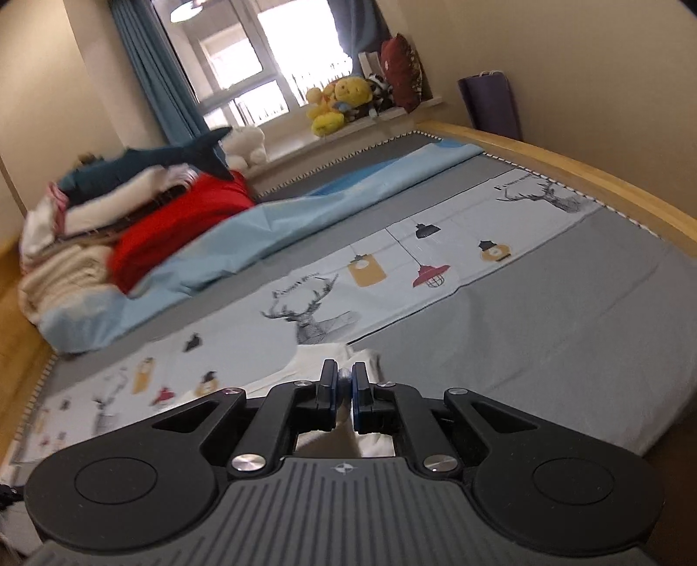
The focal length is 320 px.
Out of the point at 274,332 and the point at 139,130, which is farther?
the point at 139,130

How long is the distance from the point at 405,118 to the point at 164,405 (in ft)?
4.84

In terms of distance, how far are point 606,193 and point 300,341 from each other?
2.285ft

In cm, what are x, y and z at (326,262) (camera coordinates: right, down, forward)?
(-4.5, -7.2, 76.4)

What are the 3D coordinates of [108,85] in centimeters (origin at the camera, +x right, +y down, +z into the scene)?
(-130.5, -114.5, 115.2)

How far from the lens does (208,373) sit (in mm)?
609

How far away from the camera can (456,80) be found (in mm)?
1215

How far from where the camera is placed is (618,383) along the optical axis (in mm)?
279

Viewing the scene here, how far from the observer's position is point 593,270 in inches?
16.54

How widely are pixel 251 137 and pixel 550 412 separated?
154.5cm

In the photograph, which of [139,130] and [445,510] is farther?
[139,130]

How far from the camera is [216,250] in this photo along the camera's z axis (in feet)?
3.11

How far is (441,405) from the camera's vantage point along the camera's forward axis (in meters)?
0.09

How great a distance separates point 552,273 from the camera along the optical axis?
459 mm

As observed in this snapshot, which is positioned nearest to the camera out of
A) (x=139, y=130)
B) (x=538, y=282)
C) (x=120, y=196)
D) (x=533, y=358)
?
(x=533, y=358)

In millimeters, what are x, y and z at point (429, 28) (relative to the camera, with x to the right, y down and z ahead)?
(382, -1210, 1090)

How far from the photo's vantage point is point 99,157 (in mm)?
1143

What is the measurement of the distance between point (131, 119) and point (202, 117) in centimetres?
51.2

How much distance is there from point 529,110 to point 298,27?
1.65 m

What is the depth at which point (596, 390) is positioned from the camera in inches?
11.41

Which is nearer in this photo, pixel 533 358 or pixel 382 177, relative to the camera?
pixel 533 358

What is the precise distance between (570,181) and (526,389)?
547 millimetres

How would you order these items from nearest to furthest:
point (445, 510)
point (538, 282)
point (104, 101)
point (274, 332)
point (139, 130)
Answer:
point (445, 510) → point (538, 282) → point (274, 332) → point (104, 101) → point (139, 130)
